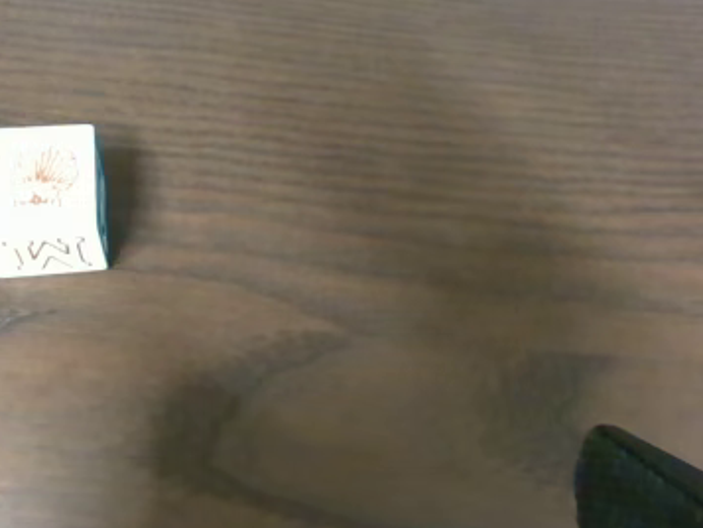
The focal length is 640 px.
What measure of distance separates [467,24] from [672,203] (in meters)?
0.09

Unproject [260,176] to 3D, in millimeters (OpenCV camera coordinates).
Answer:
(-28, -26, 190)

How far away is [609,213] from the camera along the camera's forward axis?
215 mm

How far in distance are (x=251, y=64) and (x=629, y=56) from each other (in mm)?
138

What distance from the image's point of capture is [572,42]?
24.1 centimetres

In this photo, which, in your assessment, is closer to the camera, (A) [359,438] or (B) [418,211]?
(A) [359,438]

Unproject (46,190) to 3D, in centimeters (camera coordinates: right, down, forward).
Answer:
(-7.3, -1.8, 14.3)

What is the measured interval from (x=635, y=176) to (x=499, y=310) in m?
0.07

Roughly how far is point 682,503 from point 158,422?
4.61 inches

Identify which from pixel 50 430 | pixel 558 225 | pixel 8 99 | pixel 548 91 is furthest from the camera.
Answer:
pixel 548 91

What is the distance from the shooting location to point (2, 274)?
0.16 m

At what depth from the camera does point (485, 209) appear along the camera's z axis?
0.20m

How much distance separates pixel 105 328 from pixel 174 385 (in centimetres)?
2.4

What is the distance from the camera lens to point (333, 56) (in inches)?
8.42

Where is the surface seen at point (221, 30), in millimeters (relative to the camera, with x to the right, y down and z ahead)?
(-44, -78, 208)

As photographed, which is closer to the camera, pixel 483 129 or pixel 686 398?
pixel 686 398

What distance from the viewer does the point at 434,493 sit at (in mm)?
168

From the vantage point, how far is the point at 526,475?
176 mm

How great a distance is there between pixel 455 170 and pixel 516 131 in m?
0.03

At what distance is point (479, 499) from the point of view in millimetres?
171

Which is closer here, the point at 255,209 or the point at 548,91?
the point at 255,209

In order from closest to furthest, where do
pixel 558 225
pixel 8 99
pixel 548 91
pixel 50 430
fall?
1. pixel 50 430
2. pixel 8 99
3. pixel 558 225
4. pixel 548 91

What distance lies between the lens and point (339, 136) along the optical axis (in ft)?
0.66
